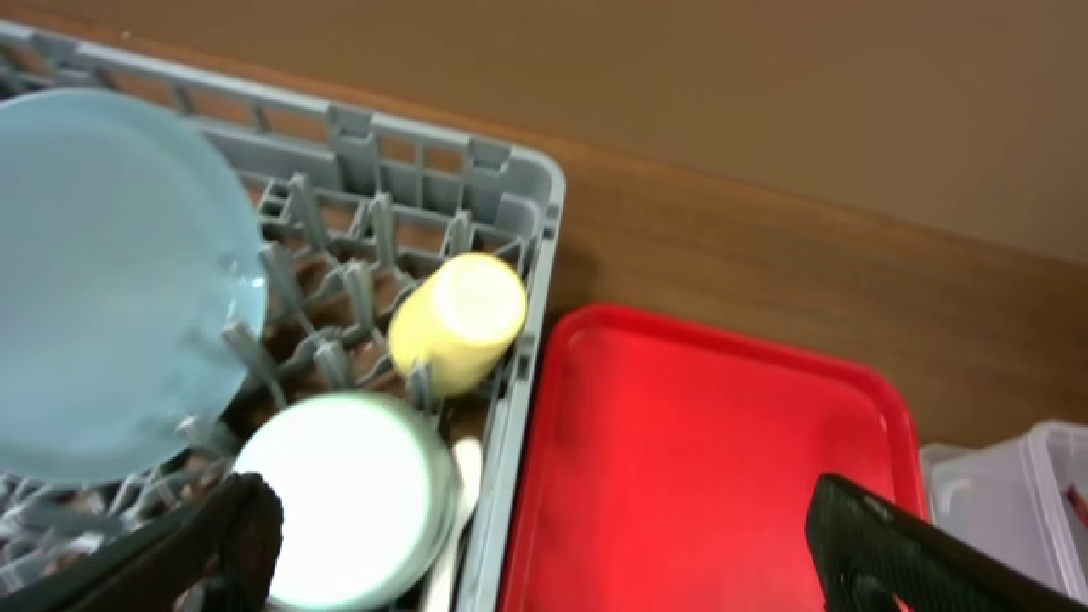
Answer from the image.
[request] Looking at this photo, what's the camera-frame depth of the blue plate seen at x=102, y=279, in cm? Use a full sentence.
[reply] The blue plate seen at x=102, y=279 lies at roughly 27.4 cm from the camera.
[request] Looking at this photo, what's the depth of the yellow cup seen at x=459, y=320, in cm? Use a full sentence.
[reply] The yellow cup seen at x=459, y=320 lies at roughly 30.4 cm from the camera.
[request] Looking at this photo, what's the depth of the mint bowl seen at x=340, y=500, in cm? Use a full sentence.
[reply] The mint bowl seen at x=340, y=500 lies at roughly 26.4 cm from the camera.
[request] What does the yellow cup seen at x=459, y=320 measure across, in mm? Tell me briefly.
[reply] The yellow cup seen at x=459, y=320 is roughly 87 mm across.
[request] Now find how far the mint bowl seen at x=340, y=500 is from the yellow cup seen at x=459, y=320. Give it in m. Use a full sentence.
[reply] The yellow cup seen at x=459, y=320 and the mint bowl seen at x=340, y=500 are 0.108 m apart.
